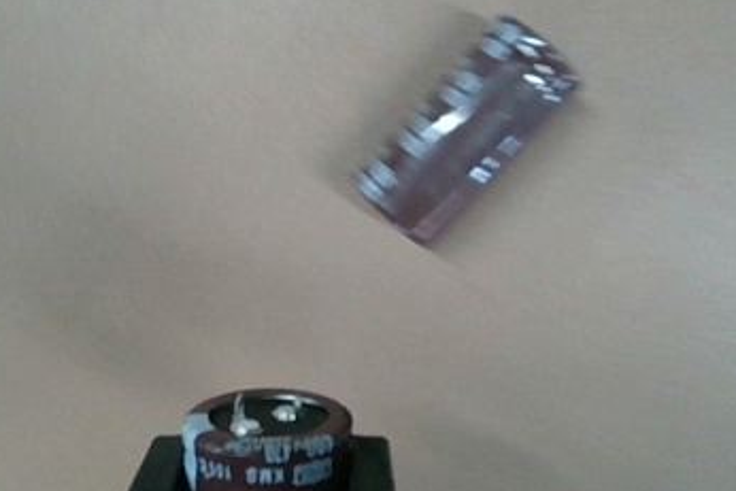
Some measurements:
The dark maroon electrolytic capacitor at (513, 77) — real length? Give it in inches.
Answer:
2.4 inches.
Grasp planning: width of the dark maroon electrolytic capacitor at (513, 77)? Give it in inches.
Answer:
1.1 inches.
